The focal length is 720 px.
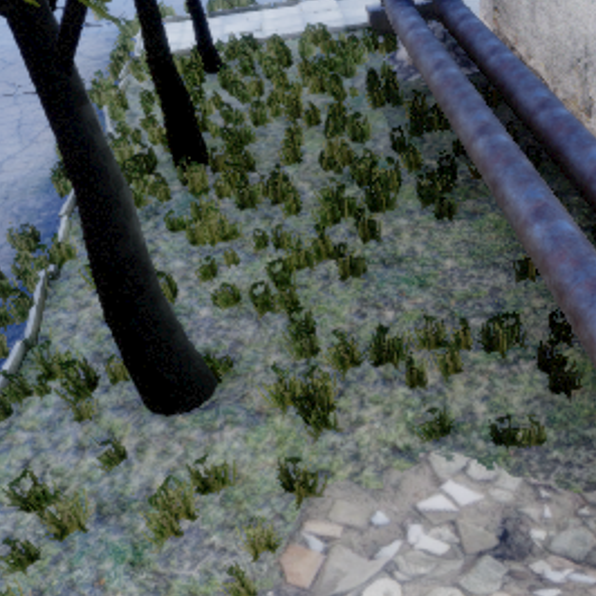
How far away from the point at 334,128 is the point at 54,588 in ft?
27.6

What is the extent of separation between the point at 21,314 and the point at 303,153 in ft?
16.2

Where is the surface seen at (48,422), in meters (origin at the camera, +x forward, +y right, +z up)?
(8.00, -2.39, -1.26)

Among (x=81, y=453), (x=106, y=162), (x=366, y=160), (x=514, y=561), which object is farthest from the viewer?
(x=366, y=160)

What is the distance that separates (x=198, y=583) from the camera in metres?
5.99

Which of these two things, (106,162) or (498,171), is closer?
(106,162)

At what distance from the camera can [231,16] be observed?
65.1 feet

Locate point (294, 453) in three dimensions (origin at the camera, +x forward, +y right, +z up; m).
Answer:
(6.84, 0.02, -1.45)

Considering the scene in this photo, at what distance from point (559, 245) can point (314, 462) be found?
304cm

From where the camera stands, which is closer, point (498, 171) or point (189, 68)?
point (498, 171)

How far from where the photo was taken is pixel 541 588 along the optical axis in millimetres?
4721

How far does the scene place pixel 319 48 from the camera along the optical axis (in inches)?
653

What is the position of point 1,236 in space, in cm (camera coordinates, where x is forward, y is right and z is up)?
(1162, -408, 89)

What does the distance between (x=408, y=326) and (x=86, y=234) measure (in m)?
3.35

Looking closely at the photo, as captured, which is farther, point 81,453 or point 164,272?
point 164,272

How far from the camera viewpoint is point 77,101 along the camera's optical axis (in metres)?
5.94

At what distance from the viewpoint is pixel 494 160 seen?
26.6 feet

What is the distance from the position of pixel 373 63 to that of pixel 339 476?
10952 mm

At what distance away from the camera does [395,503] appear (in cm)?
608

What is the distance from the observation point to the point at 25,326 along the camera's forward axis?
9546 millimetres

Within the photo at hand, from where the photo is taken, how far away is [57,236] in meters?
10.4

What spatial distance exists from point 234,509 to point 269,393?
1229 mm

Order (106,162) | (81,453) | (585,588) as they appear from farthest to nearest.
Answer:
(81,453) → (106,162) → (585,588)
